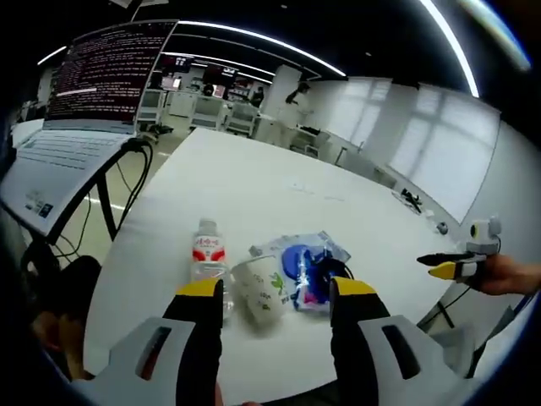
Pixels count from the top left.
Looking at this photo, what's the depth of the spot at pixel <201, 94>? 2.27 m
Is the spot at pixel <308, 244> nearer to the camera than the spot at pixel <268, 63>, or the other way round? the spot at pixel <308, 244>
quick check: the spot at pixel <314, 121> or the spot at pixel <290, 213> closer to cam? the spot at pixel <290, 213>
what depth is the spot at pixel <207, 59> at 4.02 m
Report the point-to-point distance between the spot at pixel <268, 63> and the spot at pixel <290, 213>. 6.51 m
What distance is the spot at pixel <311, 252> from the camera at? 0.34 m
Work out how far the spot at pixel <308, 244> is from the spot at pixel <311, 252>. 0.05 m
